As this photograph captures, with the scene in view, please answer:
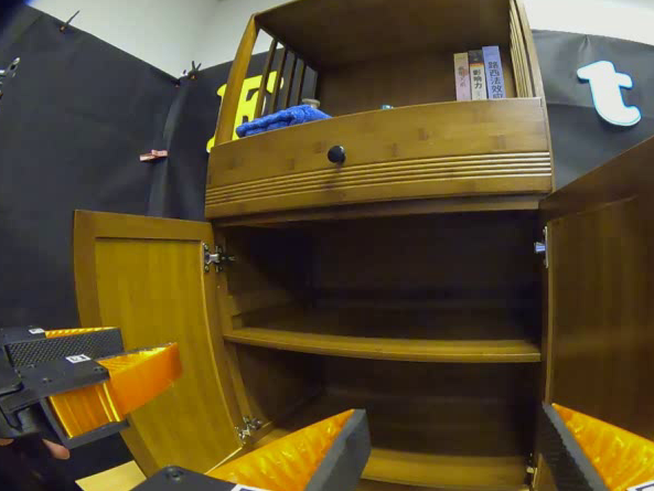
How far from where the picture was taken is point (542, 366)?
1.201 ft

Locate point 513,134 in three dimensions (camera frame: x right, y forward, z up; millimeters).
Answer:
(221, 373, 163)

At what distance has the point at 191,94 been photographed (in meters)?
1.313

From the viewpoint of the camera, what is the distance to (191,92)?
131.5 centimetres

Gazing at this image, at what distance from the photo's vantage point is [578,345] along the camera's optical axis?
0.802 ft

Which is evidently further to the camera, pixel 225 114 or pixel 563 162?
pixel 563 162

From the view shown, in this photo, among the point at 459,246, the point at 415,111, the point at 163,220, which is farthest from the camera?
the point at 459,246

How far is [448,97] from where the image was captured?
0.764 metres

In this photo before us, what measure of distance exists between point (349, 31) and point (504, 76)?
403mm

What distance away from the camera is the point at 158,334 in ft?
1.646

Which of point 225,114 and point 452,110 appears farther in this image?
point 225,114

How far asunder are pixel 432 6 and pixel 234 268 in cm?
74.7

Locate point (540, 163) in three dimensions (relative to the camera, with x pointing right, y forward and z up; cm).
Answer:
(25.0, 35.7, 11.7)

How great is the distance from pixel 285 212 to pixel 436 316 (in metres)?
0.393

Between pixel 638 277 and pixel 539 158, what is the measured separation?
0.274 metres

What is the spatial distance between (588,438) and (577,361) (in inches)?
8.36

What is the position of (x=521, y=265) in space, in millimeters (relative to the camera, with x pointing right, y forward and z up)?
(438, 711, -51)

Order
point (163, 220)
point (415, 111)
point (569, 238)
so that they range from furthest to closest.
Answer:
point (163, 220) → point (415, 111) → point (569, 238)

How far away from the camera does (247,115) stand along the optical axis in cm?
111.1

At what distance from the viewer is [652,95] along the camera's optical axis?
2.254ft

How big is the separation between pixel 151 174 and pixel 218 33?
79.4 centimetres

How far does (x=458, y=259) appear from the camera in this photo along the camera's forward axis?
0.777m

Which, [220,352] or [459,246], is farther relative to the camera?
[459,246]
